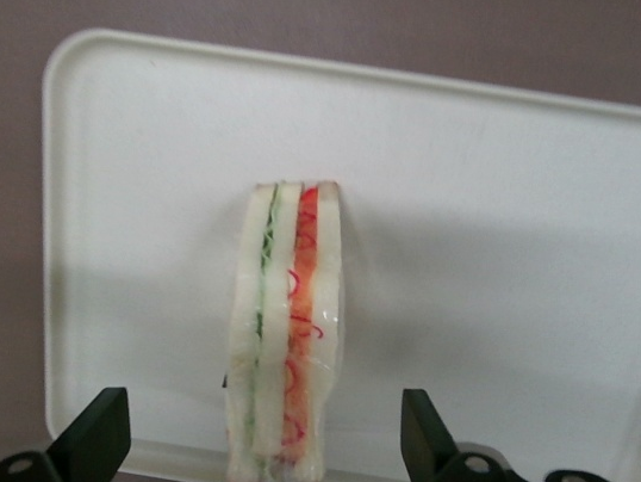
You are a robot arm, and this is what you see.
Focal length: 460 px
**Question:** The spot at pixel (49, 433) is how far from the camera in cm? Format: JSON
**Answer:** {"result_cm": 30.3}

**Question:** What's the camera's distance to the tray at (491, 253) in cm? Format: JSON
**Answer:** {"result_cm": 26.4}

**Question:** How far away from the viewer does the spot at pixel (81, 234) sit in cm? Format: JSON
**Answer:** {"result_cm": 26.7}

**Question:** What is the depth value of the spot at pixel (167, 447) in cm? Format: JSON
**Answer:** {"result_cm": 30.0}

**Question:** The spot at pixel (226, 121) — depth in cm? Format: JSON
**Answer:** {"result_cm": 25.0}

